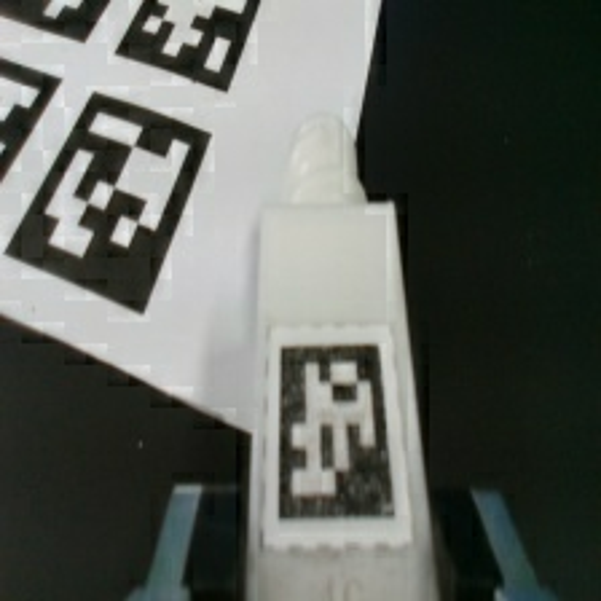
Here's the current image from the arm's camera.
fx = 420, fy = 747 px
Comparing how far the spot at pixel column 583, row 87 and the spot at pixel column 339, row 130 are from the camera, the farther is the spot at pixel column 583, row 87.
The spot at pixel column 519, row 393 is at a depth of 11.5 cm.
Taking the spot at pixel column 586, row 175 as the reference, the spot at pixel column 304, row 44 is farther away by 2.6 cm.
From the viewpoint of this photo, the spot at pixel column 288, row 342 is 8.4 cm away.
The estimated depth of the spot at pixel column 564, row 427 from the camera is 11.1 cm.
In the real scene, the spot at pixel column 583, row 87 and the spot at pixel column 564, row 427 are separated by 9.3 cm, point to point.
The spot at pixel column 304, row 44 and the spot at pixel column 519, row 393 sit about 10.9 cm from each other.
